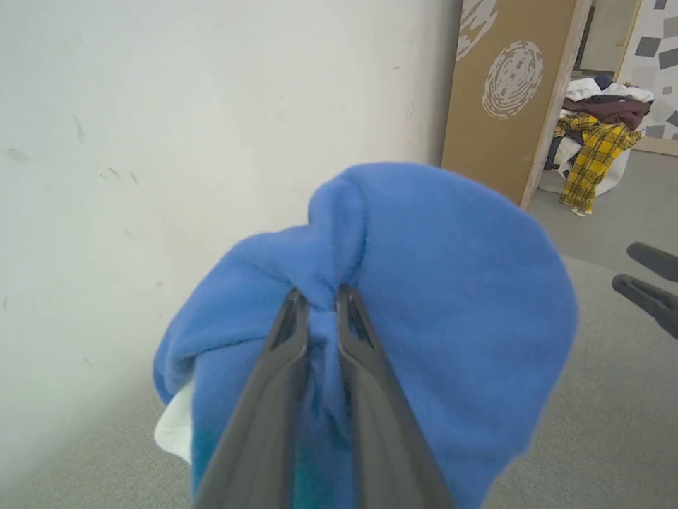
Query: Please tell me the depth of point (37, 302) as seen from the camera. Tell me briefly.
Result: The camera is separated from point (37, 302) by 36.3 cm.
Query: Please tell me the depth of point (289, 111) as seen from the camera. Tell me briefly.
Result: The camera is separated from point (289, 111) by 52.4 cm.
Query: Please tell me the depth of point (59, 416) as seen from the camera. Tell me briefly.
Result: The camera is separated from point (59, 416) by 42.5 cm.
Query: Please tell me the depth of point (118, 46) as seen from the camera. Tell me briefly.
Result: The camera is separated from point (118, 46) by 33.4 cm.
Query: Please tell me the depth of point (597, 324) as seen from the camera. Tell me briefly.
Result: The camera is separated from point (597, 324) by 44.4 cm.
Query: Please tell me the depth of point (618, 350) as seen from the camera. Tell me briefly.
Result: The camera is separated from point (618, 350) by 40.8 cm.
